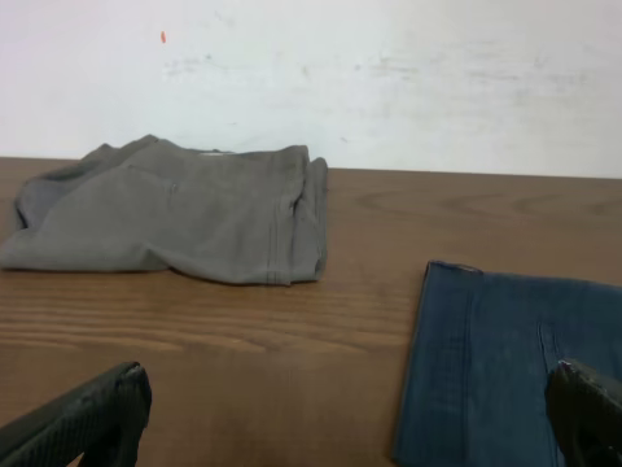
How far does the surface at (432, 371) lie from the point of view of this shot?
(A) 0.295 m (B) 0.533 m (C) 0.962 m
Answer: (A)
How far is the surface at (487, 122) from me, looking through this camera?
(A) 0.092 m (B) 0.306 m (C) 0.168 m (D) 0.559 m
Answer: (D)
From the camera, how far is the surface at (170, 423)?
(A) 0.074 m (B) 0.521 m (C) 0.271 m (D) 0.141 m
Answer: (C)
